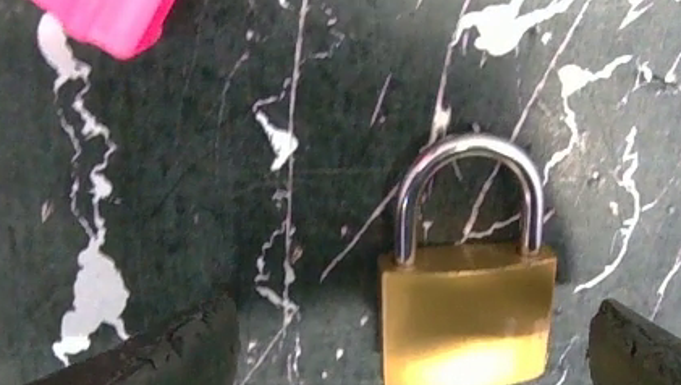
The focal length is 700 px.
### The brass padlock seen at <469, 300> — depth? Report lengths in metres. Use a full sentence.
The brass padlock seen at <469, 300> appears at a camera distance of 0.140 metres.

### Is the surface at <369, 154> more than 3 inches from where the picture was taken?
yes

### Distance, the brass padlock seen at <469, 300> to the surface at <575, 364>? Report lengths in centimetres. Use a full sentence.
The Euclidean distance from the brass padlock seen at <469, 300> to the surface at <575, 364> measures 4.5 centimetres.

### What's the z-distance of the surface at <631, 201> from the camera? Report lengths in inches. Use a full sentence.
From the viewpoint of this photo, the surface at <631, 201> is 5.7 inches away.

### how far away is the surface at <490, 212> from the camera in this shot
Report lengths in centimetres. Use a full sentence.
Along the camera's viewing axis, the surface at <490, 212> is 14.5 centimetres out.

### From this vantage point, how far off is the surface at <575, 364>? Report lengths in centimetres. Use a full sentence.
Along the camera's viewing axis, the surface at <575, 364> is 16.5 centimetres out.

